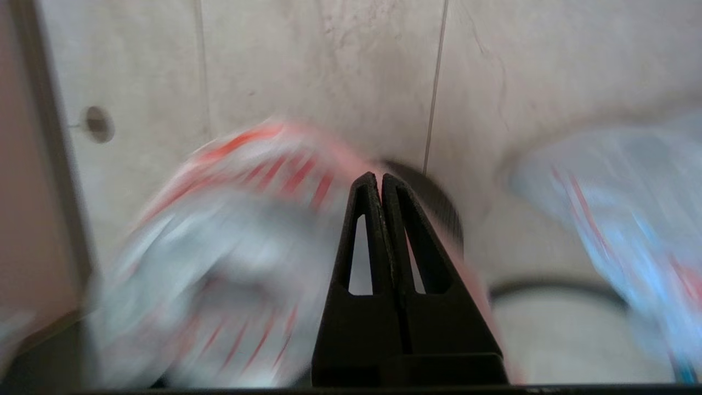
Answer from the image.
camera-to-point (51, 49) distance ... 54.1 cm
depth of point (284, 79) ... 41.1 cm
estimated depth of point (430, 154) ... 37.2 cm
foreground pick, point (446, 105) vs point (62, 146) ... point (446, 105)
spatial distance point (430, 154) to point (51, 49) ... 61.3 cm
